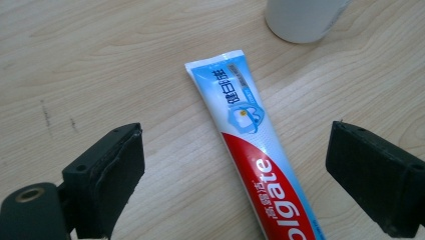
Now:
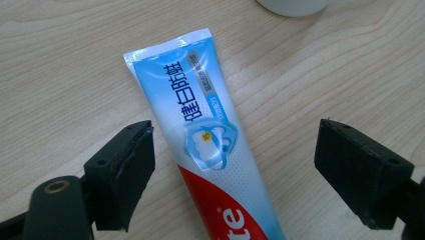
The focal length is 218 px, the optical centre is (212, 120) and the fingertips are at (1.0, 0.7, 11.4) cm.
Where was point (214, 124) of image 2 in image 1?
[248, 106]
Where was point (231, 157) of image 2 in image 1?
[260, 126]
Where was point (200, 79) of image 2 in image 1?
[238, 79]
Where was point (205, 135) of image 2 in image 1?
[242, 112]
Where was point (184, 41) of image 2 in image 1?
[226, 57]
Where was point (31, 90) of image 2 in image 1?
[118, 87]
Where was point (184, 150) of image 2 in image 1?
[228, 121]
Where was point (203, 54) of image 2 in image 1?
[239, 65]
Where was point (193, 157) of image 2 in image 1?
[234, 125]
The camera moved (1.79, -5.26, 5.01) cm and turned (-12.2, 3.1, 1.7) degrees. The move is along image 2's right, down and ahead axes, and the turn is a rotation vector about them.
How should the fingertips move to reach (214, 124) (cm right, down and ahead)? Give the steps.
Match in image 1: (248, 106)
Lens distortion: small
Corrected for the turn = (248, 106) rotated by (12.2, -3.1, -1.7) degrees = (236, 57)
Shift in y = 57 - 124 = -67 px
Pixels from centre = 57 - 120 = -63 px
Depth = (focal length * move down - pixels from centre * move ahead) / shift = (218 * (-5.26) - (-63) * 5.01) / (-67) = (-1146.68 - (-315.63)) / (-67) = -831.05 / (-67) = 12.4 cm
Right of the camera = (x - centre x) * depth / focal length = (214 - 212) * 12.4 / 218 = 0.1 cm
Down from the camera = (y - centre y) * depth / focal length = (124 - 120) * 12.4 / 218 = 0.2 cm
From the fingertips = (right, down, depth) - fingertips = (0.1, 0.2, 12.4) - (1.0, 0.7, 11.4) = (-0.9, -0.5, 1.0) cm
Between the fingers? maybe
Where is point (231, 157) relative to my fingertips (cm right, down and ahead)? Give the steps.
Match in image 1: (260, 126)
Lens distortion: small
Corrected for the turn = (260, 126) rotated by (12.2, -3.1, -1.7) degrees = (248, 78)
Shift in y = 78 - 157 = -79 px
Pixels from centre = 78 - 120 = -42 px
Depth = (focal length * move down - pixels from centre * move ahead) / shift = (218 * (-5.26) - (-42) * 5.01) / (-79) = (-1146.68 - (-210.42)) / (-79) = -936.26 / (-79) = 11.9 cm
Right of the camera = (x - centre x) * depth / focal length = (231 - 212) * 11.9 / 218 = 1.0 cm
Down from the camera = (y - centre y) * depth / focal length = (157 - 120) * 11.9 / 218 = 2.0 cm
From the fingertips = (right, down, depth) - fingertips = (1.0, 2.0, 11.9) - (1.0, 0.7, 11.4) = (0.0, 1.3, 0.5) cm
Between the fingers? maybe
